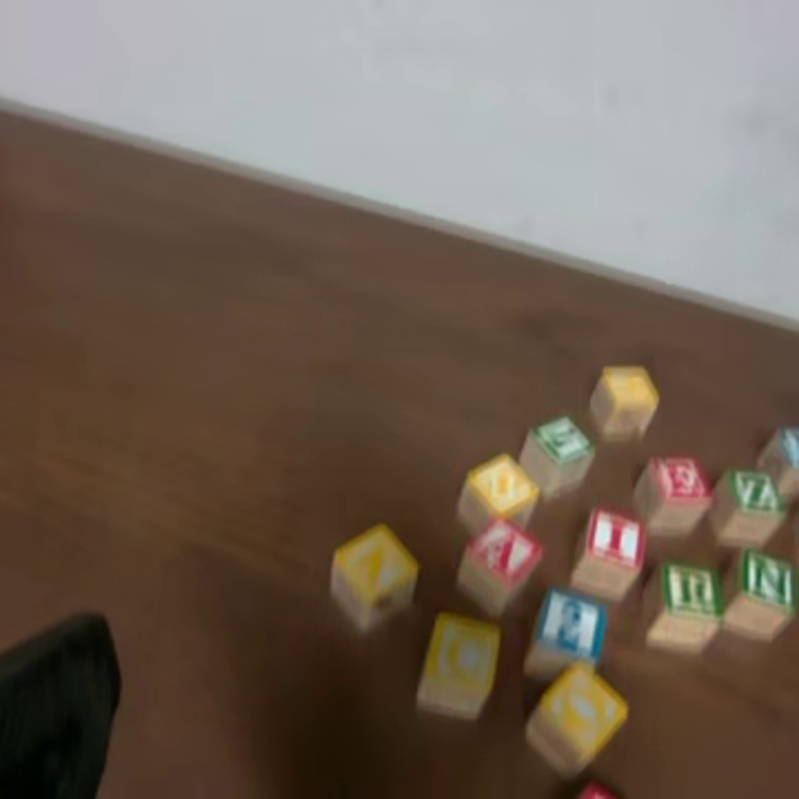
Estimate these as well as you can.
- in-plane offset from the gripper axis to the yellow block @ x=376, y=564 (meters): left 0.038 / down 0.146
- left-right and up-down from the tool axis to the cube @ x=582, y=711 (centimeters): right 5.4 / down 18.3
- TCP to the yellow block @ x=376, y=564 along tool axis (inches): 7.9
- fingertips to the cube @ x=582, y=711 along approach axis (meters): 0.147
